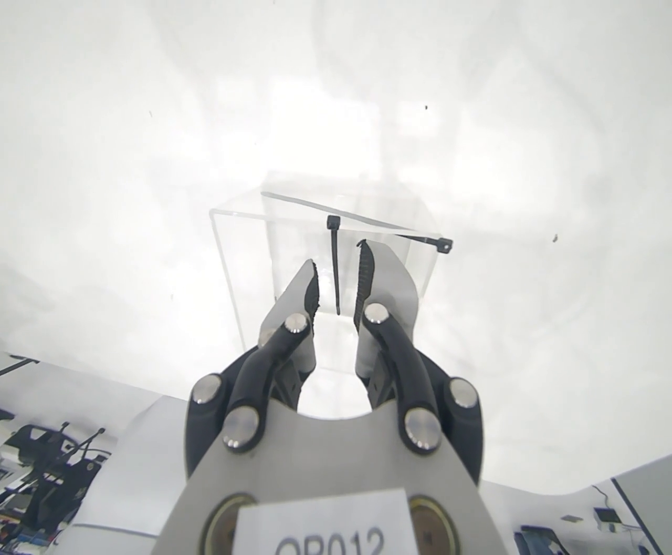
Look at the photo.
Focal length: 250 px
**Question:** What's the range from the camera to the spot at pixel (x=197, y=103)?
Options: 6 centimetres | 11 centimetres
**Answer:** 11 centimetres

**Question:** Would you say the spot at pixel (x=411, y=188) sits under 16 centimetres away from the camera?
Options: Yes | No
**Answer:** Yes

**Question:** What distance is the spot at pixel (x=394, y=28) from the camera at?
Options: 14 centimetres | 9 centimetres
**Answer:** 9 centimetres

